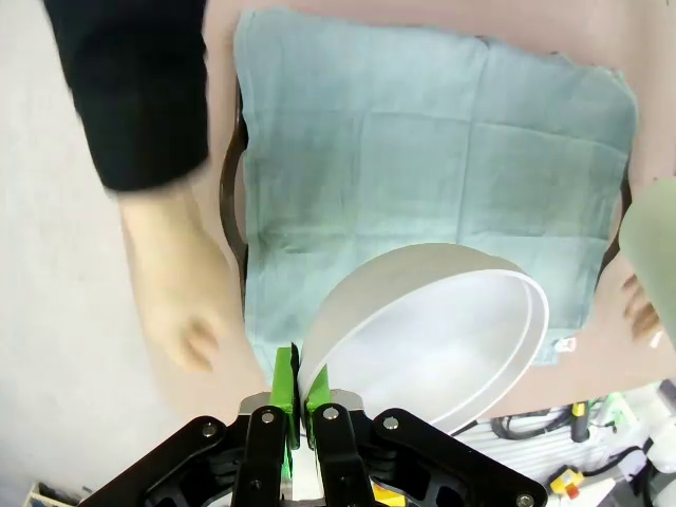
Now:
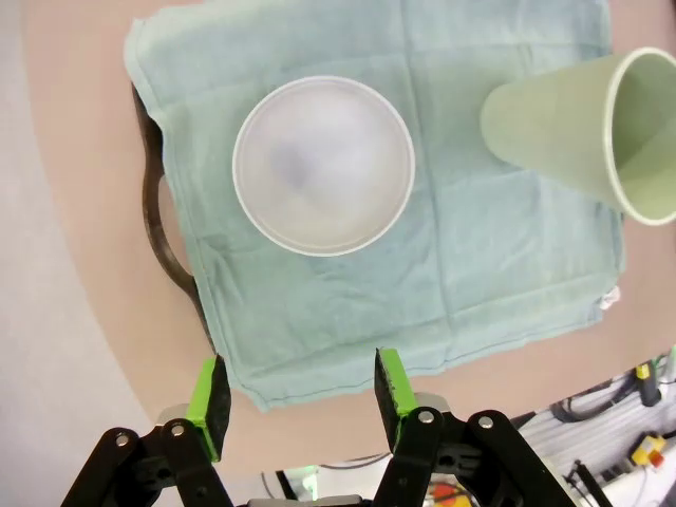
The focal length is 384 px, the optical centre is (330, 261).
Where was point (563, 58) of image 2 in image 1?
[591, 154]
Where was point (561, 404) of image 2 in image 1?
[501, 420]
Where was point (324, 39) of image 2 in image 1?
[413, 90]
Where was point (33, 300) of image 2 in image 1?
[13, 216]
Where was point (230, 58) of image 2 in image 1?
[329, 81]
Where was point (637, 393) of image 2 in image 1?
[569, 427]
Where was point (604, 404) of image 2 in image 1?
[538, 429]
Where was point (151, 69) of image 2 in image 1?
[257, 69]
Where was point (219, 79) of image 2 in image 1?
[314, 96]
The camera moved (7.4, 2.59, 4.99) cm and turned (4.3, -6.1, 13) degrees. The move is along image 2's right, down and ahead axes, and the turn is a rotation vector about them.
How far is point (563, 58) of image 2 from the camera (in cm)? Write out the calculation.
Match in image 1: (591, 154)
Lens distortion: too large to triangulate
Depth ≈ 25.5 cm
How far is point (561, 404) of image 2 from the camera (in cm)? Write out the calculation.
Match in image 1: (501, 420)
Lens distortion: too large to triangulate
Depth ≈ 56.9 cm
